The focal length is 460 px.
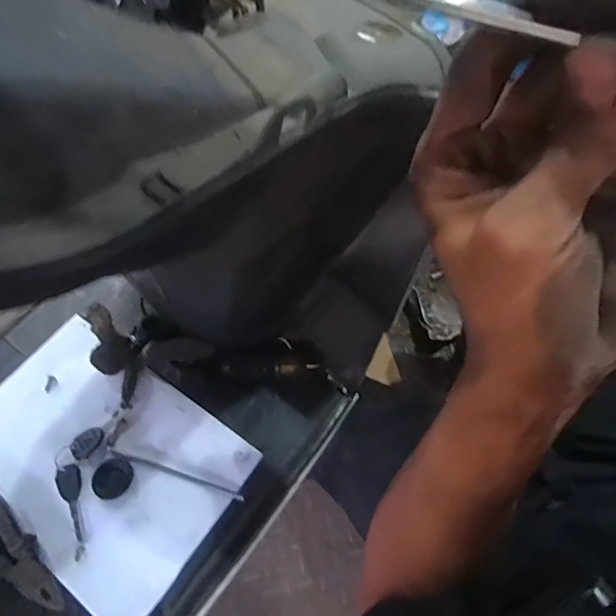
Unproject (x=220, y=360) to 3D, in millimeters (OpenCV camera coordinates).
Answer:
(-105, 63, 550)

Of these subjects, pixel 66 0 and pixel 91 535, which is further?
pixel 91 535

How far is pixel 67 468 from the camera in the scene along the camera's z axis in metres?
0.482

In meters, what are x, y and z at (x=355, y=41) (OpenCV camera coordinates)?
(0.044, -0.244, 0.423)

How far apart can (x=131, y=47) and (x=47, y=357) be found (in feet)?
1.615

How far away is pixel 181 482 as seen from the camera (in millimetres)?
480

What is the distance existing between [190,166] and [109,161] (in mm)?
27

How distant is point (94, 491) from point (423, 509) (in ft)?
1.192

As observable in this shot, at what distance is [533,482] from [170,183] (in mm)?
477

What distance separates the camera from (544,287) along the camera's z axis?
0.466 feet

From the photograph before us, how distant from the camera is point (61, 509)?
1.558 feet

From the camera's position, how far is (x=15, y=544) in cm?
45.4

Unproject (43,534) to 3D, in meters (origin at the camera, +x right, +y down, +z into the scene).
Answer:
(-0.266, 0.228, 0.465)

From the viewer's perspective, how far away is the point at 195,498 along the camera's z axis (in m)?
0.473

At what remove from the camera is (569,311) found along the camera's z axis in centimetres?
14.4

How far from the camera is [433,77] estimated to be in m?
0.453

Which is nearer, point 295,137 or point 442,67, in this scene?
point 295,137

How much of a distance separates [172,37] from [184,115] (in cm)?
3.8

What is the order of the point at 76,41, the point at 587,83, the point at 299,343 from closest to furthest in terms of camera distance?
the point at 587,83 < the point at 76,41 < the point at 299,343

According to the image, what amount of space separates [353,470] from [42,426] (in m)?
0.399

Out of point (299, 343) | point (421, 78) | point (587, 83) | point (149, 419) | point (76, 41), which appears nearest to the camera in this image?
point (587, 83)

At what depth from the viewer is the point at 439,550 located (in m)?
0.269

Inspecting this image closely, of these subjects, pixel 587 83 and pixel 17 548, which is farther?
pixel 17 548
